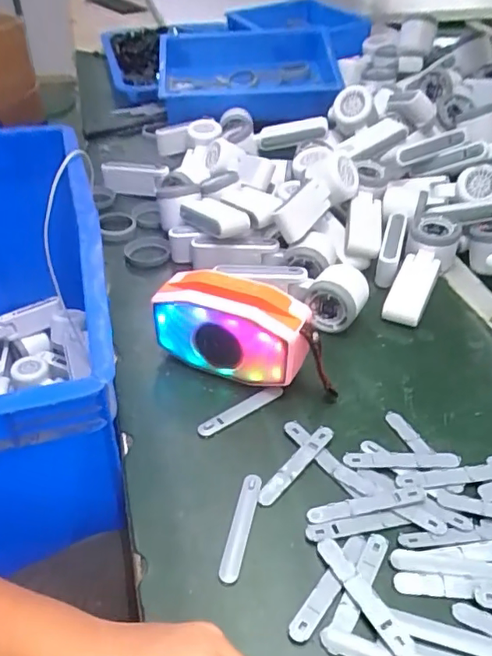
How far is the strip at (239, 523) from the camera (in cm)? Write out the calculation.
Endpoints: (253, 474), (225, 585)
Physical span: about 8.7 cm
Apparent span = sqrt((253 - 225)^2 + (585 - 474)^2) = 114 px
Focal length: about 550 px
Distance from the camera = focal length * physical span / apparent span = 550 * 8.7 / 114 = 42.0 cm
